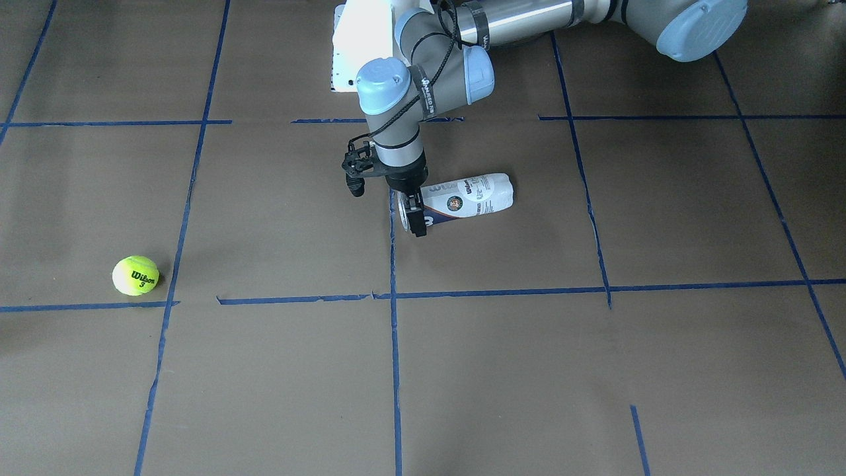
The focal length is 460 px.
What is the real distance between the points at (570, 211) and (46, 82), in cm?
115.5
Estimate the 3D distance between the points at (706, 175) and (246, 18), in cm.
110.8
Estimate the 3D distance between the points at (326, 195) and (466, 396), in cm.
46.5
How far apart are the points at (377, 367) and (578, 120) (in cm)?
68.6
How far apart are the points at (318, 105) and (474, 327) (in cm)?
58.9
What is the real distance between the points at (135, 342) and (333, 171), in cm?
46.7
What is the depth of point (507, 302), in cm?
83.9
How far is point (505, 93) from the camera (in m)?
1.039
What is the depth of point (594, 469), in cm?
72.7
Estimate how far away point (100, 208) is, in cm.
87.9
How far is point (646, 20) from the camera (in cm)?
72.4
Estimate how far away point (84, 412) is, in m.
0.734
